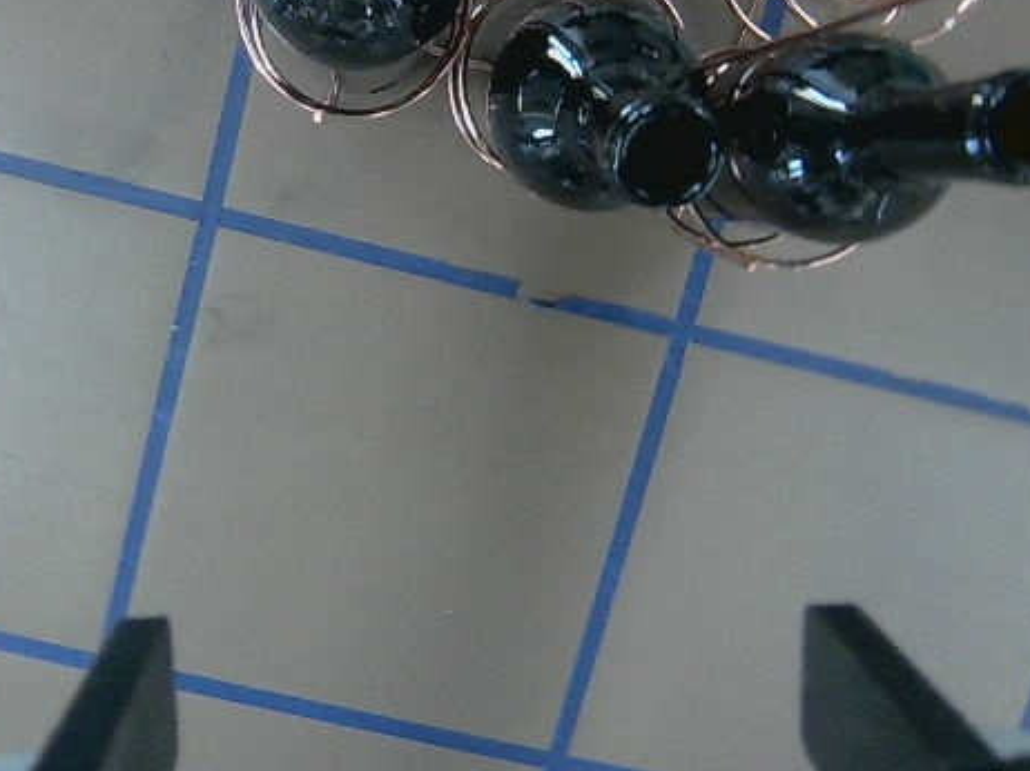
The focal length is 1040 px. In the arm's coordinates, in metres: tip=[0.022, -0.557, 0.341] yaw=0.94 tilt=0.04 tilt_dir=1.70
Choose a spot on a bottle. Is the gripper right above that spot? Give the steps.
Bottle: at (848, 132)
Going straight down, the gripper lands at: (408, 314)
Gap right in the picture ~ 0.122 m
Gap up in the picture ~ 0.079 m
Picture right, in the arm's axes = (cos(yaw), sin(yaw)) = (cos(0.94), sin(0.94)) = (0.590, 0.808)
Picture up, in the arm's axes = (-sin(yaw), cos(yaw)) = (-0.808, 0.590)
Move = gap right * picture right + gap up * picture up = 0.122 * (0.590, 0.808) + 0.079 * (-0.808, 0.590) = (0.008, 0.145) m
Goal = tip + move = (0.022, -0.557) + (0.008, 0.145) = (0.030, -0.412) m
Length of the move = sqrt(0.008**2 + 0.145**2) = 0.145 m
Lined up (within 0.02 m)? 0.145 >= 0.02, so no
